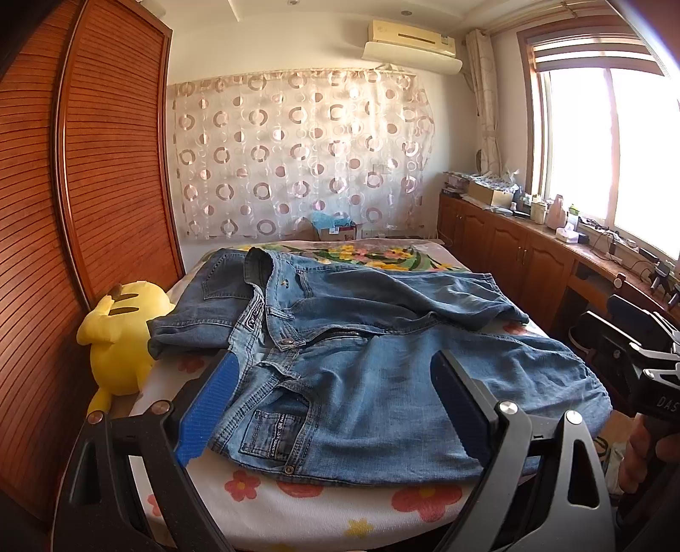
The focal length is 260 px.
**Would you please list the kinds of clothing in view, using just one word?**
Jeans

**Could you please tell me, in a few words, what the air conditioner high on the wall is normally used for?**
Cooling the room's air

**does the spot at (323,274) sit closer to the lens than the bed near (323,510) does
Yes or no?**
no

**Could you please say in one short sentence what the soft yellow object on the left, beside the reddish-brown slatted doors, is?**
It is a yellow plush toy.

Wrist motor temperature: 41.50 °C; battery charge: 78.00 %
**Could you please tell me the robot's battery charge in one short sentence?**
The battery charge is 78.00 %.

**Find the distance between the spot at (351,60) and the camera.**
around 5.2 ft

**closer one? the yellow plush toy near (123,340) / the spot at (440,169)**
the yellow plush toy near (123,340)

